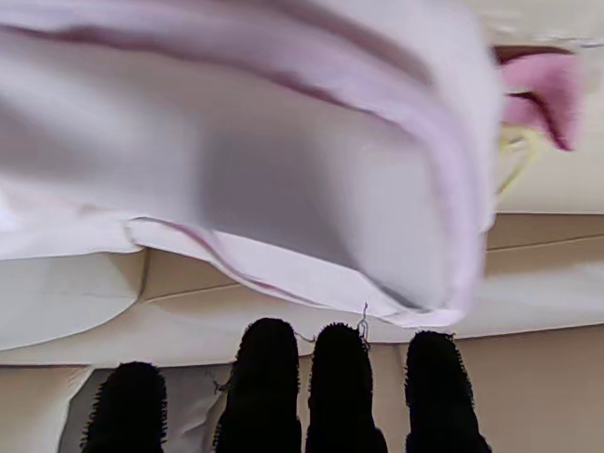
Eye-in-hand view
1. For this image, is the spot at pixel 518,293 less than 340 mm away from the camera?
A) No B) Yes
A)
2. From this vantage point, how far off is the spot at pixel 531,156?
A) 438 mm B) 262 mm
B)
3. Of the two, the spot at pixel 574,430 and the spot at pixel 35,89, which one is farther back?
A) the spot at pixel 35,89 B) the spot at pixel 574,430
B)
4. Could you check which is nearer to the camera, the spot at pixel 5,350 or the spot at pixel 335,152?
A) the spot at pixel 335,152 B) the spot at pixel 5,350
A)
